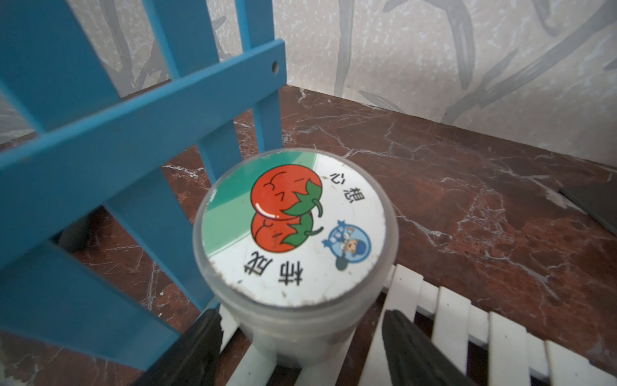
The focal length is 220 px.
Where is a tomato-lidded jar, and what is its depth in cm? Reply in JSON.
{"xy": [296, 228], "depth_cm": 8.5}
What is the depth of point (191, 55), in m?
0.08
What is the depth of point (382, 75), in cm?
38.7
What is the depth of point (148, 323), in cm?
10.7
